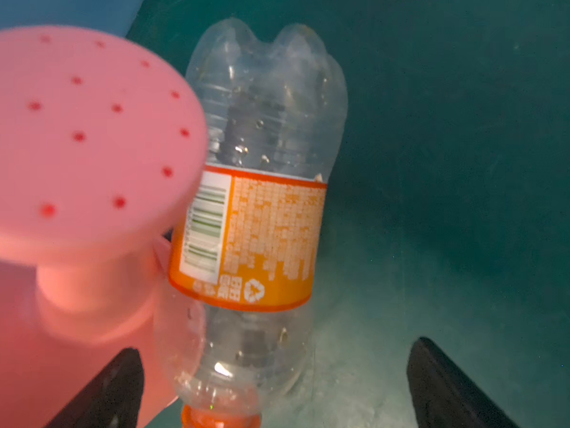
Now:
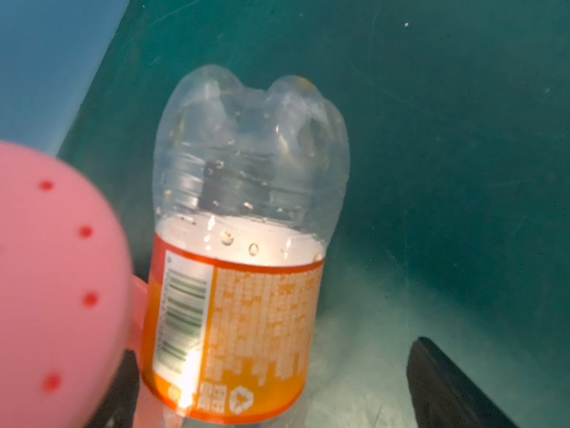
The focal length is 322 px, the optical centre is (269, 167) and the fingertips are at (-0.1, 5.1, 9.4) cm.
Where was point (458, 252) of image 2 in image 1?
[443, 189]
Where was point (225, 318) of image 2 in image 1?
[240, 219]
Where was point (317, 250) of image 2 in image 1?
[319, 170]
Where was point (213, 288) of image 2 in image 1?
[231, 194]
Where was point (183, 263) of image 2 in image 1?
[207, 176]
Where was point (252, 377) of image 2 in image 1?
[263, 271]
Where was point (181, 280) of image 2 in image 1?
[205, 191]
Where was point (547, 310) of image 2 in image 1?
[519, 232]
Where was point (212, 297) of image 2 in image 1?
[230, 202]
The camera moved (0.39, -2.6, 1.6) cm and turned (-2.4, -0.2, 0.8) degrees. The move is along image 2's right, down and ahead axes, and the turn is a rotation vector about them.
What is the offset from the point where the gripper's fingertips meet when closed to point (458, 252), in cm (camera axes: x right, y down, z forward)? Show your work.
In image 1: (443, 189)
Lens distortion: small
Without the rotation = (443, 189) rotated by (2.4, 0.2, -0.8) degrees = (444, 173)
Shift in y = 173 - 252 = -79 px
Pixels from centre = 173 - 167 = 6 px
Depth = (focal length * move down - pixels from centre * move ahead) / shift = (322 * (-2.6) - 6 * 1.6) / (-79) = (-837.2 - 9.6) / (-79) = -846.8 / (-79) = 10.7 cm
Right of the camera ≈ 6.3 cm
Down from the camera ≈ 2.6 cm
Offset = (right, down, depth) - fingertips = (6.3, 2.6, 10.7) - (-0.1, 5.1, 9.4) = (6.4, -2.5, 1.3) cm
Between the fingers? no
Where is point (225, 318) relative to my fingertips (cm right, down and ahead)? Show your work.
In image 1: (240, 219)
Lens distortion: small
Without the rotation = (240, 219) rotated by (2.4, 0.2, -0.8) degrees = (242, 206)
Shift in y = 206 - 318 = -112 px
Pixels from centre = 206 - 167 = 39 px
Depth = (focal length * move down - pixels from centre * move ahead) / shift = (322 * (-2.6) - 39 * 1.6) / (-112) = (-837.2 - 62.4) / (-112) = -899.6 / (-112) = 8.0 cm
Right of the camera ≈ -1.1 cm
Down from the camera ≈ 3.5 cm
Offset = (right, down, depth) - fingertips = (-1.1, 3.5, 8.0) - (-0.1, 5.1, 9.4) = (-1.0, -1.6, -1.4) cm
Between the fingers? no
